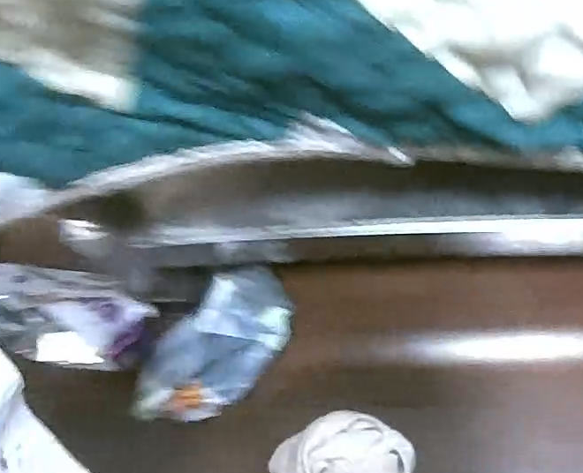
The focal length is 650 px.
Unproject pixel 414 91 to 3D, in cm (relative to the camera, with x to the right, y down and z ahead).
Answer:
(3.2, -4.0, 17.4)

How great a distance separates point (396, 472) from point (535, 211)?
0.22 metres

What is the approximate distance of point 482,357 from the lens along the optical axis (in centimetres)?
39.1

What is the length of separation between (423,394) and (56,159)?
263 mm

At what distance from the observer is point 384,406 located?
39.6 cm

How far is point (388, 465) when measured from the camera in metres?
0.12

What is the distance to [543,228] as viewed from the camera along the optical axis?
31.0cm

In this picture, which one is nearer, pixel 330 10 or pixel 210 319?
pixel 330 10

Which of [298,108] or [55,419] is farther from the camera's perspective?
[55,419]

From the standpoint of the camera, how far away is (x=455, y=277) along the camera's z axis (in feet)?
1.36

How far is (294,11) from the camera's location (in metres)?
0.15

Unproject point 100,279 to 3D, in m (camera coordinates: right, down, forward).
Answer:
(-0.132, 0.027, 0.443)

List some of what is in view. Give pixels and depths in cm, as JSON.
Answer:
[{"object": "twisted tissue wad", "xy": [346, 459], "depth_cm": 12.0}]

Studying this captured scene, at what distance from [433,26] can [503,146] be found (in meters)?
0.06

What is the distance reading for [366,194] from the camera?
12.93 inches

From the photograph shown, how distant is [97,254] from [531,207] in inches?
8.76

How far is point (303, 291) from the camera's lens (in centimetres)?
43.6

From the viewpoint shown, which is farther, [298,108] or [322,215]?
[322,215]
